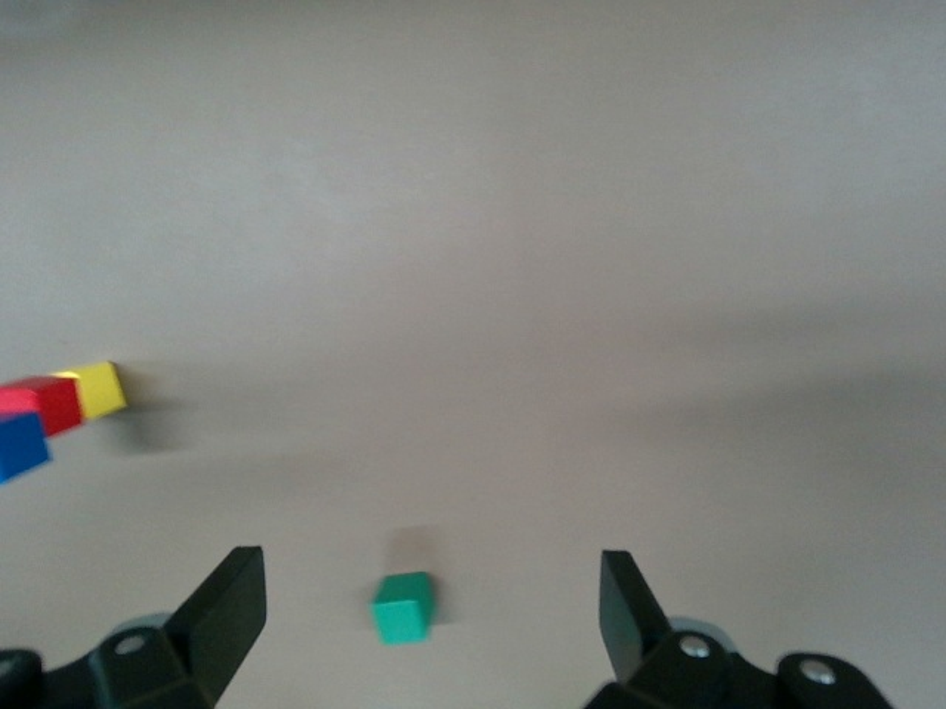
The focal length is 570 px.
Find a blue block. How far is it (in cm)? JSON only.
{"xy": [24, 451], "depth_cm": 49.2}
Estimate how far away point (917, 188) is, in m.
0.48
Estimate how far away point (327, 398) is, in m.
0.58
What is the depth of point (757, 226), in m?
0.50
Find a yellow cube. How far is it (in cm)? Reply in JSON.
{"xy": [99, 387], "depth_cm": 58.1}
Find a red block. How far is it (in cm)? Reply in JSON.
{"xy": [50, 398], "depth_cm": 52.3}
